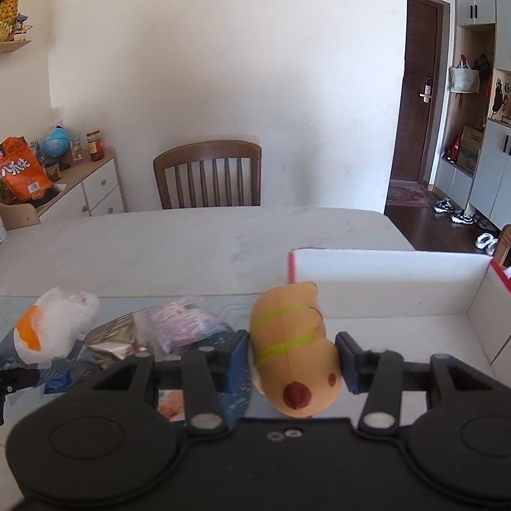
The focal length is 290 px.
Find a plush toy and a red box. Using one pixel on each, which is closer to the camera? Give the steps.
Plush toy: pixel (293, 350), depth ≈ 11.7 cm
Red box: pixel (497, 315), depth ≈ 31.2 cm
Compare the depths: 11.7 < 31.2
Answer: plush toy
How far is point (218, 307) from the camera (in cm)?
40.6
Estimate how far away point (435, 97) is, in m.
2.37
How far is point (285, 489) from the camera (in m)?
0.04
